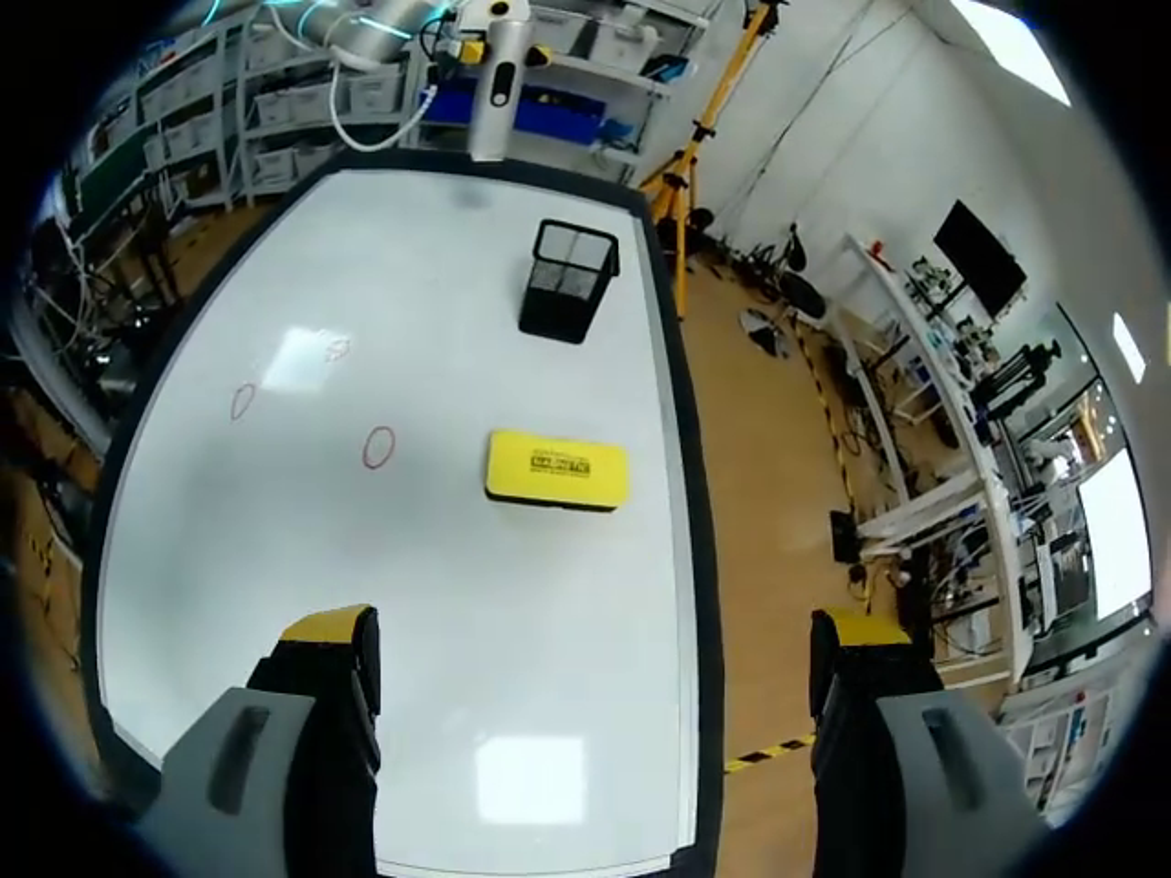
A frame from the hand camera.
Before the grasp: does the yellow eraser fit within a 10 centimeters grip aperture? yes
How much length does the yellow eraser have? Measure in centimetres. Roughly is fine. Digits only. 11
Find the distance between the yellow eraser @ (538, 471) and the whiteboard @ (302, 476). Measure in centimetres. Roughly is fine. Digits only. 20
